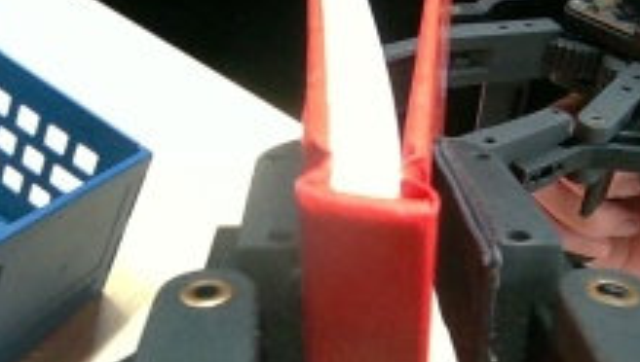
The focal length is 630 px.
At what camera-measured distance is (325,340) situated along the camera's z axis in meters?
0.077

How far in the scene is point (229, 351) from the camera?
6.4 cm

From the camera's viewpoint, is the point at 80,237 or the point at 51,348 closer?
the point at 80,237

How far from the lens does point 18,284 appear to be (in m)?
0.229

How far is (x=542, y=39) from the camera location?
0.758ft

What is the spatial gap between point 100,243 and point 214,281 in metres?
0.222

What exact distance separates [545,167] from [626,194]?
3.69 inches

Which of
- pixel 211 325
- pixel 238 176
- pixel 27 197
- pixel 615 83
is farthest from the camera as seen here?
pixel 238 176

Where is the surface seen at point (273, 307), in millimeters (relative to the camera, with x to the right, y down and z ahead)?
(-6, 16, 81)

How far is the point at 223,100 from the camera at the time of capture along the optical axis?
0.537 meters

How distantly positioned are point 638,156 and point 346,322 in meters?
0.140

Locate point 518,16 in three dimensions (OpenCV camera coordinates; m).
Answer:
(0.078, -0.065, 0.247)

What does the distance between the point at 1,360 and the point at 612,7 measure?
27.1 cm

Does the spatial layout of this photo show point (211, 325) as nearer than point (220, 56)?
Yes

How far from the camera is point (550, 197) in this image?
0.830 feet

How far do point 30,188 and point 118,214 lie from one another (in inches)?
2.31

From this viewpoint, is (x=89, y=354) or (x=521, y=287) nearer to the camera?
(x=521, y=287)

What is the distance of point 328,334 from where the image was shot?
76 mm

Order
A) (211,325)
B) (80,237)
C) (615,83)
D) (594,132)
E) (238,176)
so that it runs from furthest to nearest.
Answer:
(238,176) > (80,237) > (615,83) > (594,132) > (211,325)

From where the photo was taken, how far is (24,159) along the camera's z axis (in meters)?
0.301

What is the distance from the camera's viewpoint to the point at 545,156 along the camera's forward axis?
175 mm

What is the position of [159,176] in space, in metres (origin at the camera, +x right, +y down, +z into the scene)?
(-0.105, -0.003, 0.412)
